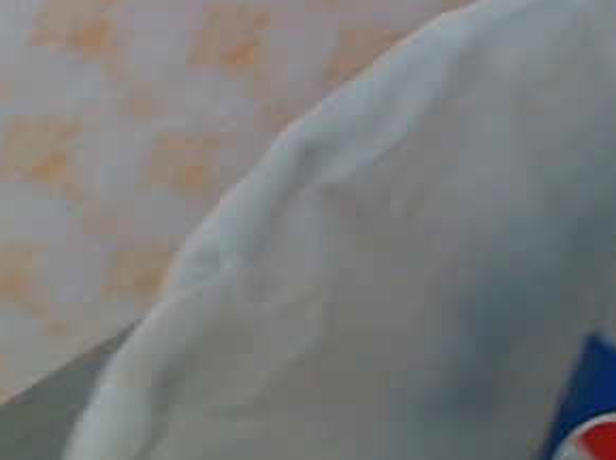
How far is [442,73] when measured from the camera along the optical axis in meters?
0.233

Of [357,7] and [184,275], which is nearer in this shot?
[184,275]

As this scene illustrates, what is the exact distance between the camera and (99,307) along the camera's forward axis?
620mm

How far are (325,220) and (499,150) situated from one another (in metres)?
0.062

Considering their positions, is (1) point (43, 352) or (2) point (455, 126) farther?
(1) point (43, 352)

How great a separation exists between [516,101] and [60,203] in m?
0.389

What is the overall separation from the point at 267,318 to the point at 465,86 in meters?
0.087

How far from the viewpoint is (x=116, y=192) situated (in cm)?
56.8

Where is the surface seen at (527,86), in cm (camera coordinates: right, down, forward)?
(6.5, -4.2, 23.8)

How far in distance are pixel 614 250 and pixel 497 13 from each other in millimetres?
99

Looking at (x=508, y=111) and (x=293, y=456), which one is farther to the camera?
(x=508, y=111)

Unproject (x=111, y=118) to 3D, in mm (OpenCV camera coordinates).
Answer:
(-124, -72, 534)

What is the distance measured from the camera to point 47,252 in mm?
579

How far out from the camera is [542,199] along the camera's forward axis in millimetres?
262

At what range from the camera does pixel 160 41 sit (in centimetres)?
51.3

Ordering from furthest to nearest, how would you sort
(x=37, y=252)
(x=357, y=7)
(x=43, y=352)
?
(x=43, y=352)
(x=37, y=252)
(x=357, y=7)

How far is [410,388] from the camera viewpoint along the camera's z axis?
0.836ft

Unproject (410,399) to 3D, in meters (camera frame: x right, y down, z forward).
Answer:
(0.031, 0.050, 0.254)

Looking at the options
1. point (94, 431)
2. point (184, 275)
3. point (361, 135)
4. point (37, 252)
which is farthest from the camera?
point (37, 252)

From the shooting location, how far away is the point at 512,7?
229mm

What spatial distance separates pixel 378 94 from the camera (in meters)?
0.231

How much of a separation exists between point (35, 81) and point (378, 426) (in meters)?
0.353
